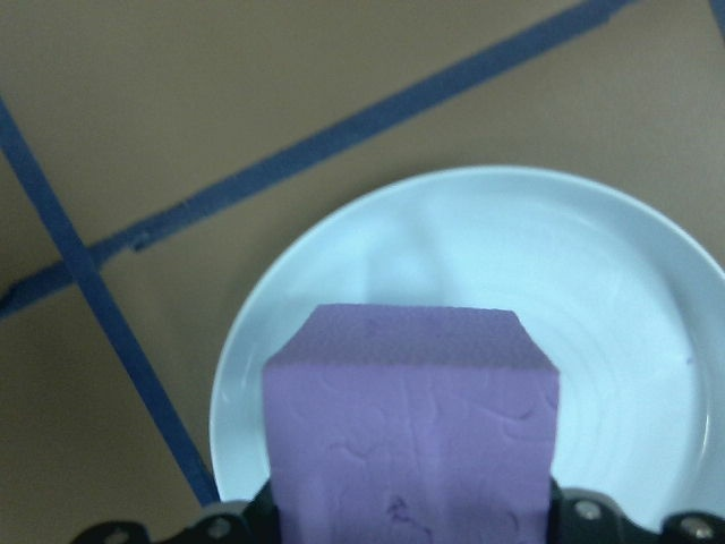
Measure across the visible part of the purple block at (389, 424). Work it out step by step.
Actual size ≈ 6.2 cm
Edge pixels: (265, 424), (556, 424)
Apparent size = 556 − 265 = 291 px
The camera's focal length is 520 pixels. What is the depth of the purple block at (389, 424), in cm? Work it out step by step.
Distance = focal length × actual size ÷ apparent size = 520 × 6.2 ÷ 291 = 11.1 cm
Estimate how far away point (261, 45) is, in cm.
17.8
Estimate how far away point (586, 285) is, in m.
0.186
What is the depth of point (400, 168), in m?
0.185
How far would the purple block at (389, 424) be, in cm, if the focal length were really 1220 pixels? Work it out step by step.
Distance = focal length × actual size ÷ apparent size = 1220 × 6.2 ÷ 291 = 26.0 cm
